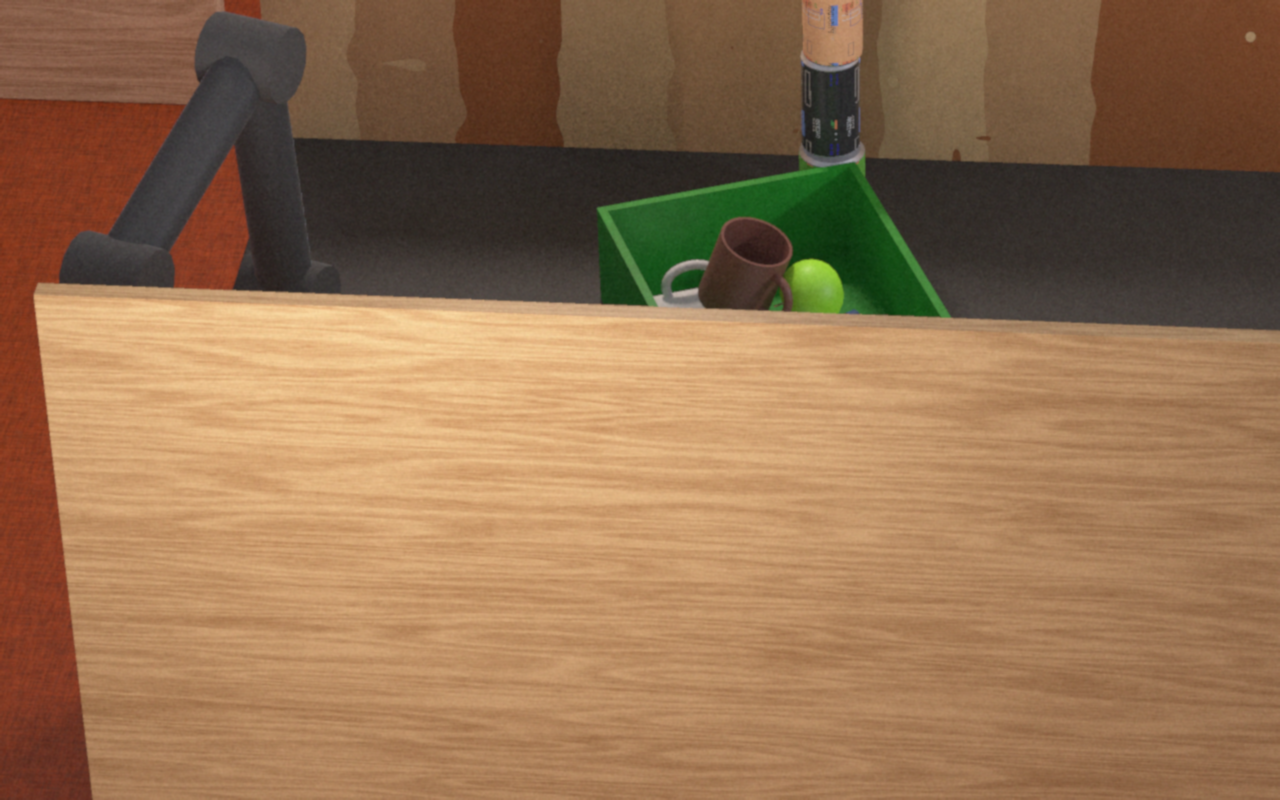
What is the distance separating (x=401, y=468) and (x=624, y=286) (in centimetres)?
75.3

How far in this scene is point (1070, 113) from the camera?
5802 millimetres

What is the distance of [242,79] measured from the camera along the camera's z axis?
5062 mm

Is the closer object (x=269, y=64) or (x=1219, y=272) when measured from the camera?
(x=269, y=64)

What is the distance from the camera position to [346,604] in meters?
4.916

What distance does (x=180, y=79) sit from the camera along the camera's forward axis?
7374 mm

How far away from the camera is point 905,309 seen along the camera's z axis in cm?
551.2

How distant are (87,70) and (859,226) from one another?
206.3 cm

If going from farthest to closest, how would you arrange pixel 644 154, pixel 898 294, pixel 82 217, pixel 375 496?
1. pixel 82 217
2. pixel 644 154
3. pixel 898 294
4. pixel 375 496

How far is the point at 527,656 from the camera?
4929 mm

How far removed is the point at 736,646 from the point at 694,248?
0.843 m

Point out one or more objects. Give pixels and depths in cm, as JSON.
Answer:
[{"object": "mug", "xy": [747, 267], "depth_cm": 539.6}]

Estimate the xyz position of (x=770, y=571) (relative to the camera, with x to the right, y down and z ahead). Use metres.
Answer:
(0.125, 0.165, 4.836)

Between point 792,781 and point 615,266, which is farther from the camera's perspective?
point 615,266

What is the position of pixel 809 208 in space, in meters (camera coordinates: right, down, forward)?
(0.190, -0.214, 5.644)

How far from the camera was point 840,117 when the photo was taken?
18.463 feet

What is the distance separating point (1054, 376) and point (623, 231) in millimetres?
1018

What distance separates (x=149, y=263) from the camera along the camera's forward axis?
4927mm
